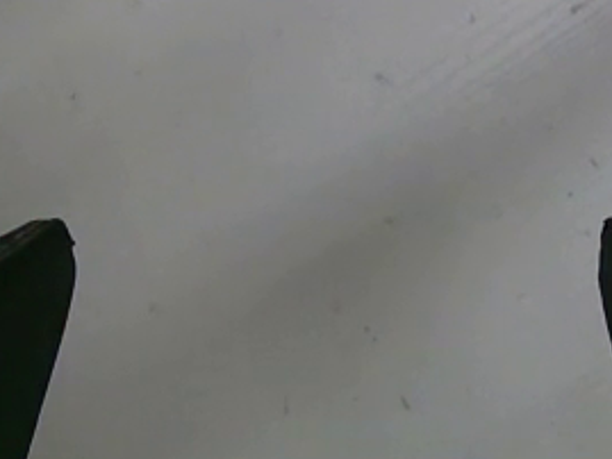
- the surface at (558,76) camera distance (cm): 23.4
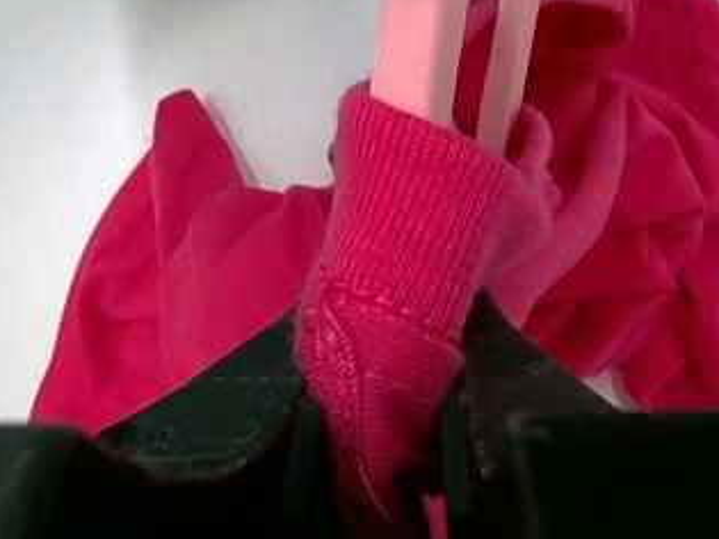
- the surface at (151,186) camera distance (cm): 42.5
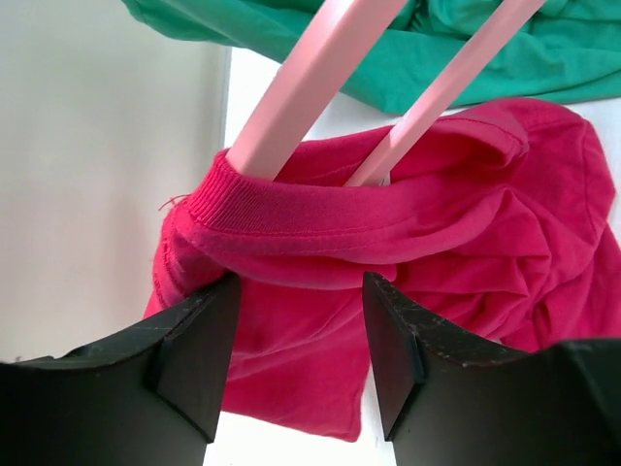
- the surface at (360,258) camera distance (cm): 15.2
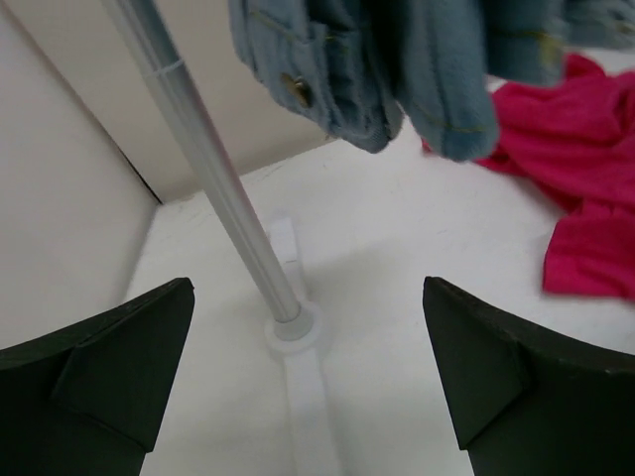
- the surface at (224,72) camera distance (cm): 56.3
